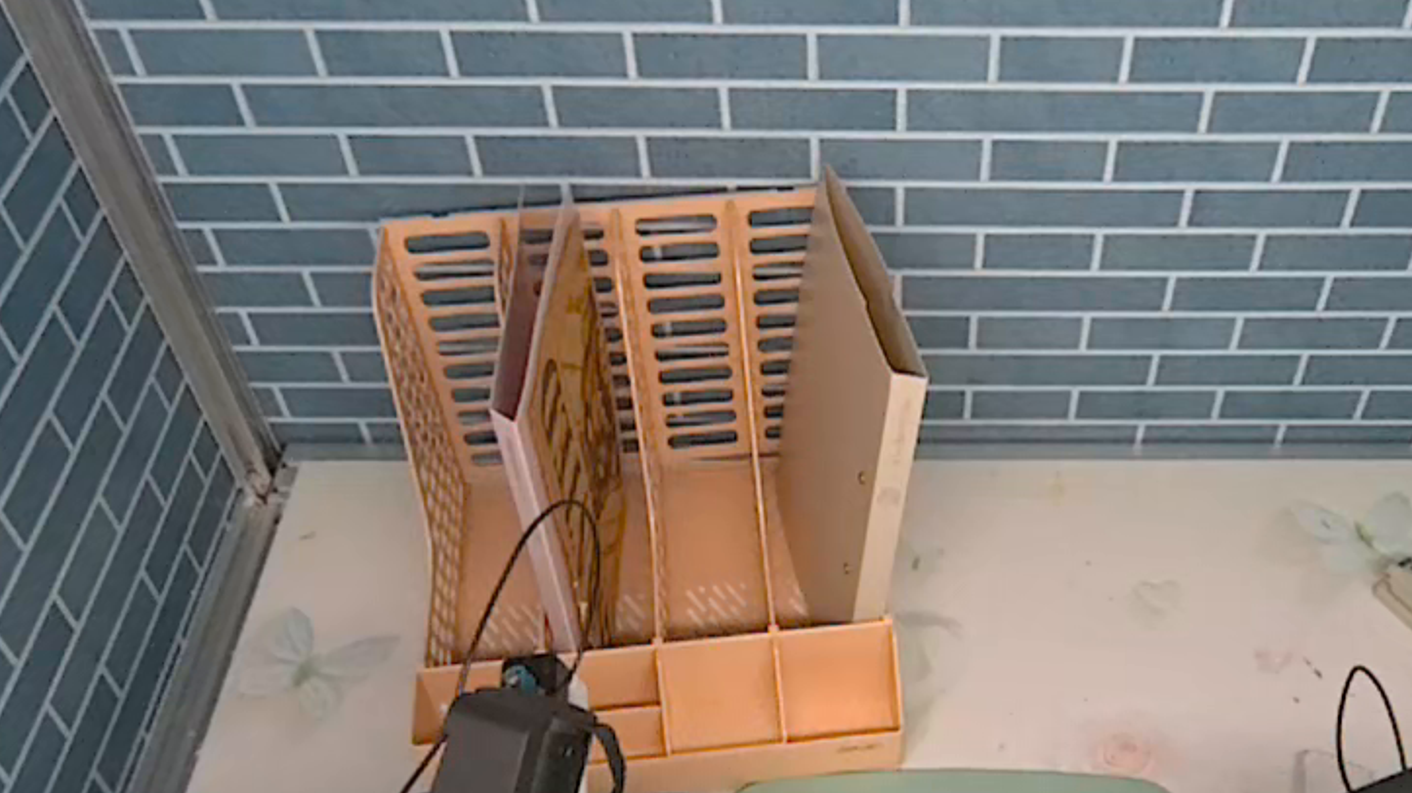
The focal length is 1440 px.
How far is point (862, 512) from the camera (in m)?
0.933
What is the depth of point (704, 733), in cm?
100.9
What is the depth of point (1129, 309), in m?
1.160
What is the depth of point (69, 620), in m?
0.996
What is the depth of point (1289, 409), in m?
1.241
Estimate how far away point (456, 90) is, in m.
1.009
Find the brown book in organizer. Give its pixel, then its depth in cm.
(553, 387), 90.1 cm
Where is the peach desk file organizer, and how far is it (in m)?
(666, 461), 1.206 m
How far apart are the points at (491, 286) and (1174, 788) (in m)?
0.588
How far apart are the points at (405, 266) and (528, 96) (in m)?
0.148
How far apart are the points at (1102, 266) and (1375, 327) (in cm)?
24.1
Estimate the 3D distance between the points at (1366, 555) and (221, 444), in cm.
96.4
